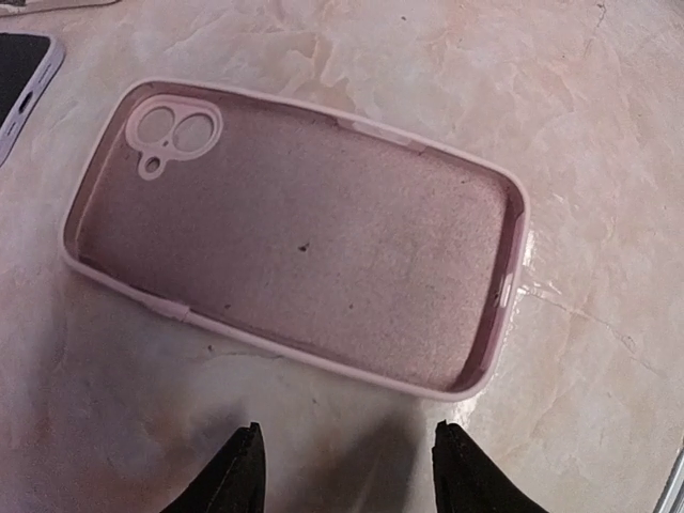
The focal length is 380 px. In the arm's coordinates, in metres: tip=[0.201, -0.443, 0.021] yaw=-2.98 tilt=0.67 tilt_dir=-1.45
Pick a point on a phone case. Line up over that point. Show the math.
Phone case: at (331, 239)
Where the gripper would land: (346, 432)
Gap right in the picture ≈ -0.003 m
Gap up in the picture ≈ 0.059 m
Picture right, in the arm's axes = (cos(yaw), sin(yaw)) = (cos(-2.98), sin(-2.98)) = (-0.987, -0.161)
Picture up, in the arm's axes = (-sin(yaw), cos(yaw)) = (0.161, -0.987)
Move = gap right × picture right + gap up × picture up = -0.003 × (-0.987, -0.161) + 0.059 × (0.161, -0.987) = (0.012, -0.058) m
Target = tip + move = (0.201, -0.443) + (0.012, -0.058) = (0.213, -0.501) m
Length of the move = √(0.012² + (-0.058)²) = 0.059 m
Already lined up (within 0.02 m)? 0.059 ≥ 0.02, so no
